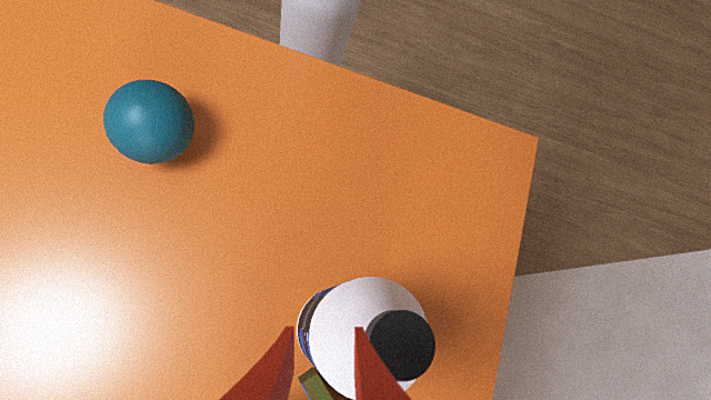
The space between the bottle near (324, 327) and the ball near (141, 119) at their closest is 15.7 centimetres.
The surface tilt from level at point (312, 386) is 1°.
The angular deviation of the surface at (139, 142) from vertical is 39°.
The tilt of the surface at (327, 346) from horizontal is 62°.
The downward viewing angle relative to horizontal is 73°.
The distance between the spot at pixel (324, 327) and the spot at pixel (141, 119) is 20.9 centimetres.
